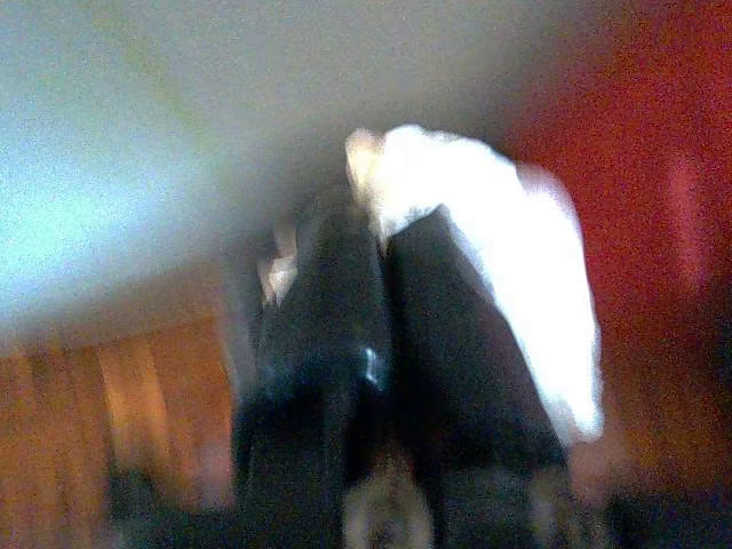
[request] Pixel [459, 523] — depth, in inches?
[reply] 2.1 inches
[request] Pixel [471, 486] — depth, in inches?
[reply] 2.4 inches
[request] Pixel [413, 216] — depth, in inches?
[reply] 3.0 inches
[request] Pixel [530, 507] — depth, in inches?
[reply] 2.3 inches
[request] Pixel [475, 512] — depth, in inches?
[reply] 2.2 inches
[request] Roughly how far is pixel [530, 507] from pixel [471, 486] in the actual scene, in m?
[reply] 0.008 metres
